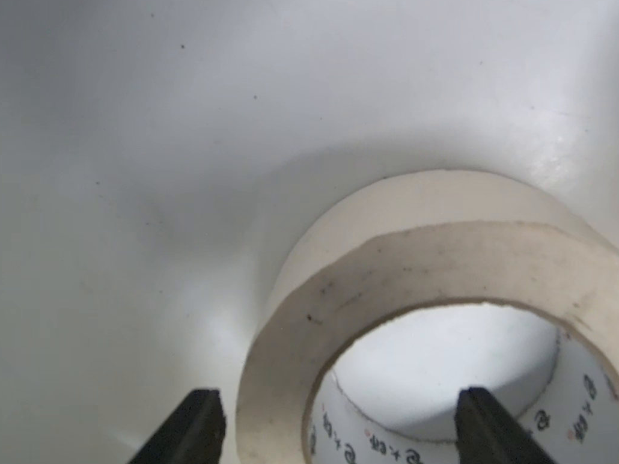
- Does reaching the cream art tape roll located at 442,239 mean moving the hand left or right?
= right
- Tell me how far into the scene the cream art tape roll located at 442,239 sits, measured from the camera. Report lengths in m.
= 0.083
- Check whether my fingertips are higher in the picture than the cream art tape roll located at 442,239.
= no
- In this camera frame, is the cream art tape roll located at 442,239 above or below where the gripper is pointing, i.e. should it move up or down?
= up
